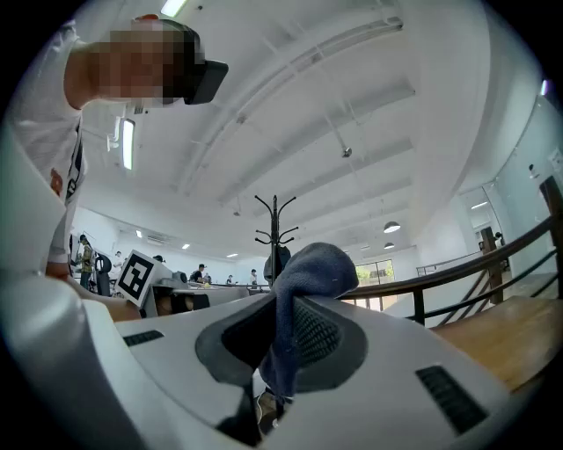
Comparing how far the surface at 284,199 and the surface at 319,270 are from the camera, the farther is the surface at 284,199.
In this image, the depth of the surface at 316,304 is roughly 0.08 m.
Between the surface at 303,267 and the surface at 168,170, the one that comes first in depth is the surface at 303,267.
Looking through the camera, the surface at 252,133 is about 2.52 m away.
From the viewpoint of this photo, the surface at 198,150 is 2.53 m away.
